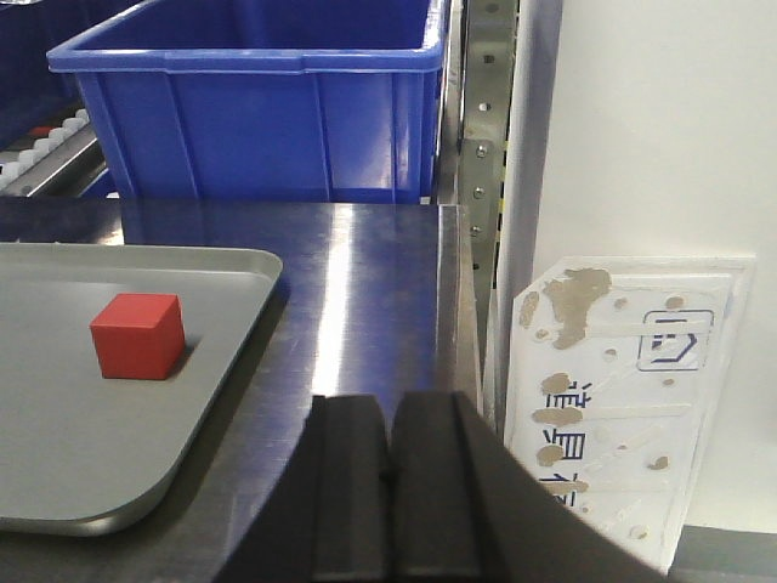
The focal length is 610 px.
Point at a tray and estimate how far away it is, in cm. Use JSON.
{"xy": [232, 260], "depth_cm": 43.9}
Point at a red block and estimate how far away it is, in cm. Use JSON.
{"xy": [137, 337], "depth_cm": 32.0}
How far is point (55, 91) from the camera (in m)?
0.841
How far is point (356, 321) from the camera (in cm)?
38.2
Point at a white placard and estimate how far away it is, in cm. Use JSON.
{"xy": [619, 389], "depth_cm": 86.0}
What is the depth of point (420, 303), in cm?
39.7
